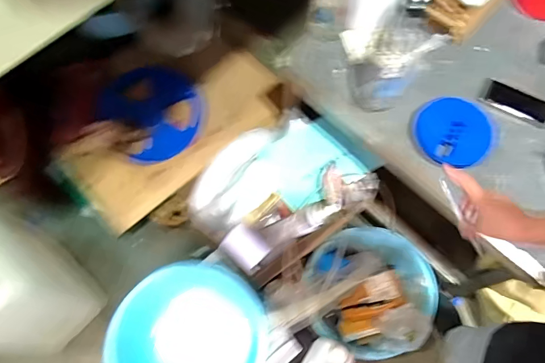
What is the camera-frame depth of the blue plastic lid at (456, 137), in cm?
84.2
